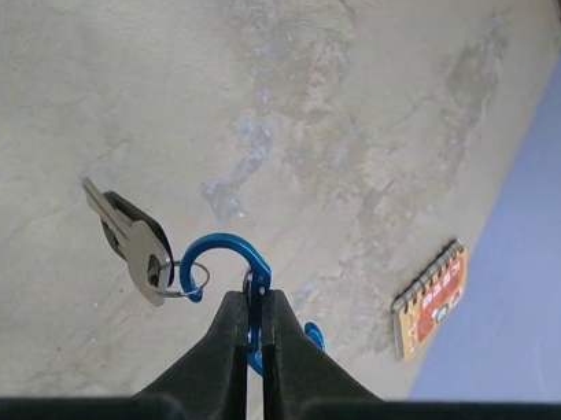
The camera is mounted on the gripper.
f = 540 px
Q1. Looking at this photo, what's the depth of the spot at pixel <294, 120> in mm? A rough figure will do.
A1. 316 mm

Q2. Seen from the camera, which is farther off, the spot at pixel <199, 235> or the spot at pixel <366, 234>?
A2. The spot at pixel <366, 234>

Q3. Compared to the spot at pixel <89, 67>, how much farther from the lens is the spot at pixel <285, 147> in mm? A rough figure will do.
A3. 96 mm

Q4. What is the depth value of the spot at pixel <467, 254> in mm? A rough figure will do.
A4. 524 mm

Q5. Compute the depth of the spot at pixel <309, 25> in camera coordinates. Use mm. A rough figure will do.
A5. 302 mm

